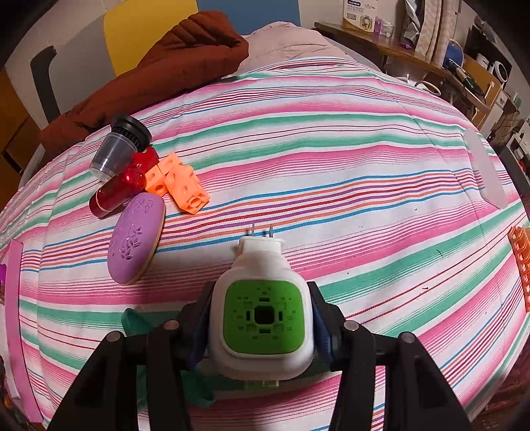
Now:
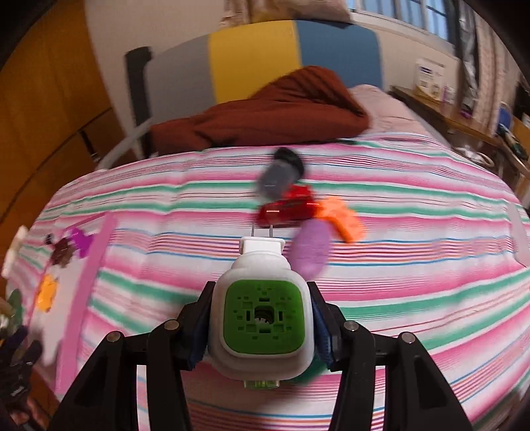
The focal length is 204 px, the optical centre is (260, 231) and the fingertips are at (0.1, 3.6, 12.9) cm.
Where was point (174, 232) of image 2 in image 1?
[50, 244]
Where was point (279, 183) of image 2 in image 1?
[111, 159]
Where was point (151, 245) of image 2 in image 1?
[39, 262]
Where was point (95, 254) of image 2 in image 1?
[12, 284]
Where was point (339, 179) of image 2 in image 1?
[202, 126]
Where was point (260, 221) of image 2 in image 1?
[96, 211]
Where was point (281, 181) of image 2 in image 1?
[114, 156]
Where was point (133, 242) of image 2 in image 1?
[32, 263]
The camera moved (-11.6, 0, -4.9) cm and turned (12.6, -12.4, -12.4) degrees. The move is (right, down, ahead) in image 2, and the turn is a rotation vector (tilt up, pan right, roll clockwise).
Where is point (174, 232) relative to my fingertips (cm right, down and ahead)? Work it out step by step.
In image 1: (50, 244)
Lens distortion: too large to triangulate
Depth by eye: about 25.1 cm
Right of the camera: about -11.4 cm
Down from the camera: about 0.2 cm
Offset = (right, down, depth) - fingertips = (-11.4, 0.2, 25.1) - (0.1, 3.6, 12.9) = (-11.5, -3.4, 12.2) cm
Between the fingers? no
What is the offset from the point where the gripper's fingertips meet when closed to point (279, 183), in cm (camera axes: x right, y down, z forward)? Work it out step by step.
In image 1: (111, 159)
Lens distortion: too large to triangulate
Depth by eye: about 24.0 cm
Right of the camera: about 2.2 cm
Down from the camera: about -5.8 cm
Offset = (right, down, depth) - fingertips = (2.2, -5.8, 24.0) - (0.1, 3.6, 12.9) = (2.1, -9.4, 11.1) cm
Between the fingers? no
